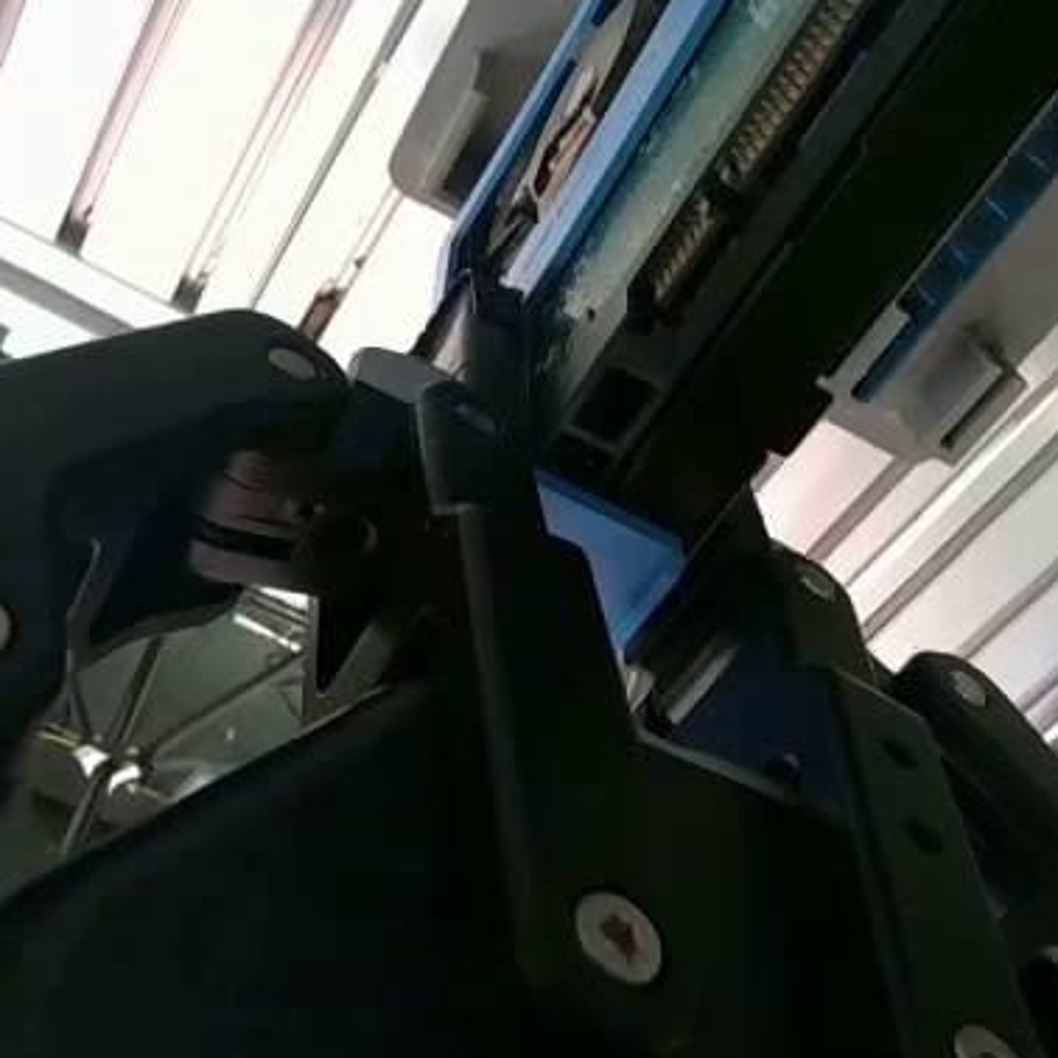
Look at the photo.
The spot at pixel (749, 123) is 0.217 m above the table.
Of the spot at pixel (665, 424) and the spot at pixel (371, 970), the spot at pixel (665, 424) is lower.
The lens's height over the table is 0.335 m.
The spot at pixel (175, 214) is 0.000 m above the table.
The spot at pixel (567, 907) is 0.293 m above the table.
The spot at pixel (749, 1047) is 0.295 m above the table.
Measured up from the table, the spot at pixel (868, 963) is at 0.288 m.
